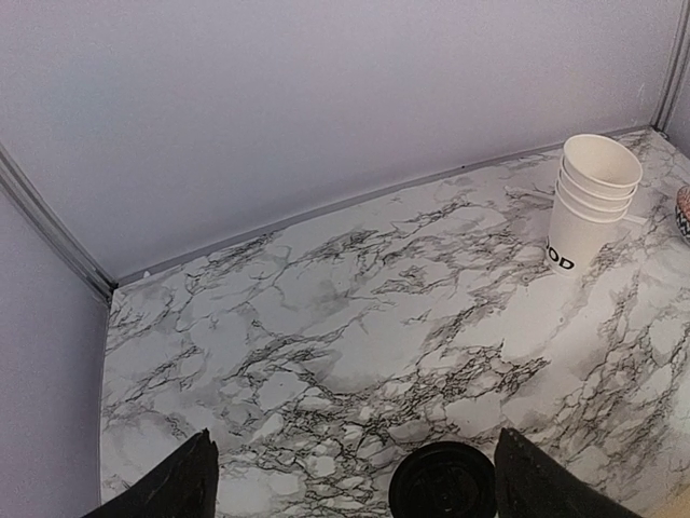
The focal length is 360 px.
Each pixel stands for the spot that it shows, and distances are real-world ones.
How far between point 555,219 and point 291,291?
0.330 m

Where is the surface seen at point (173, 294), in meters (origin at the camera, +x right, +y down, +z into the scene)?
(-0.261, 0.040, 0.489)

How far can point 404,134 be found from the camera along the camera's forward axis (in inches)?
19.78

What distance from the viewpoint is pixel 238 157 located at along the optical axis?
0.459 metres

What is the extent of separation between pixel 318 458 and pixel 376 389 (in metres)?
0.093

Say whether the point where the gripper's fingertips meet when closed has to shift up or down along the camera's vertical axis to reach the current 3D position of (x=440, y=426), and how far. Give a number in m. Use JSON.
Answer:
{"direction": "down", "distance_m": 0.103}

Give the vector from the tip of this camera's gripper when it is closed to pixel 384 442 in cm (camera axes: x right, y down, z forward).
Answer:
(3.1, 11.8, 23.2)

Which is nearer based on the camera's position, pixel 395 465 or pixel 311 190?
pixel 395 465

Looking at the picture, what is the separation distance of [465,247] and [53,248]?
608mm

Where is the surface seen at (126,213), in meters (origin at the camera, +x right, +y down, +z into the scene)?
(-0.333, -0.079, 0.465)

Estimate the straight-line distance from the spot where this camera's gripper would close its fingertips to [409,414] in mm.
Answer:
268

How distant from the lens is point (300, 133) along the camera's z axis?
46.0cm

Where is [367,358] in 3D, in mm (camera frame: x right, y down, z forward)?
(17, 99, 384)

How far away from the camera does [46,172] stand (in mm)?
372

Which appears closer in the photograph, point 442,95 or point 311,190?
point 442,95

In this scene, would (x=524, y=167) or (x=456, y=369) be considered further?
(x=524, y=167)

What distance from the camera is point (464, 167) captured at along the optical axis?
0.554 meters

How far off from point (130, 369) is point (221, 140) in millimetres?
330

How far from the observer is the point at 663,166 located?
491mm

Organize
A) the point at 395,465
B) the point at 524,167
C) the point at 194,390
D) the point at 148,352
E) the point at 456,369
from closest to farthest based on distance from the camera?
the point at 395,465 → the point at 456,369 → the point at 194,390 → the point at 148,352 → the point at 524,167

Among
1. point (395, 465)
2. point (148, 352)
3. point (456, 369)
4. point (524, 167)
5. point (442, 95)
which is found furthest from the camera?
point (524, 167)

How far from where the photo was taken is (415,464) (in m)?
0.266

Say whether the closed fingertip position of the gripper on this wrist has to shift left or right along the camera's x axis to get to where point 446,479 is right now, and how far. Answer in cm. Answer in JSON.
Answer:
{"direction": "right", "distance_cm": 7.9}

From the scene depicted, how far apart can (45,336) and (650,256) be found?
0.845 meters

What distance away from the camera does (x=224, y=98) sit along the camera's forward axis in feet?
1.296

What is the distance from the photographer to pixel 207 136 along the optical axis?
1.393 feet

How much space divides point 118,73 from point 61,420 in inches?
17.39
